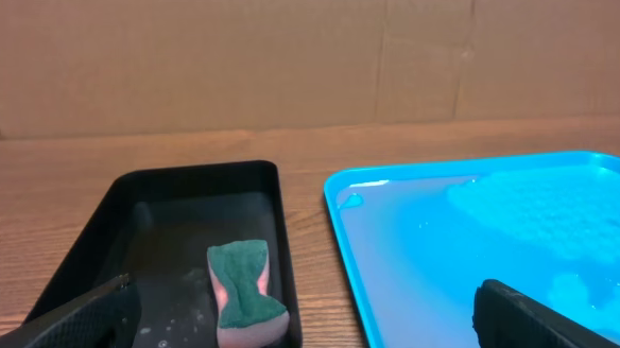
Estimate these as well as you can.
Looking at point x=188, y=280 and point x=6, y=154, the camera sits closer to point x=188, y=280.
The distance from point x=126, y=18 to point x=259, y=266 is 45.9 cm.
Of point x=386, y=42 and point x=259, y=266, the one in front from the camera's view is point x=259, y=266.
Point x=378, y=84 has a depth from the camera of 59.6 cm.
The distance from point x=381, y=285 to point x=386, y=42 is 41.2 cm.
The z-distance from the camera to point x=381, y=285 is 30.3 cm.
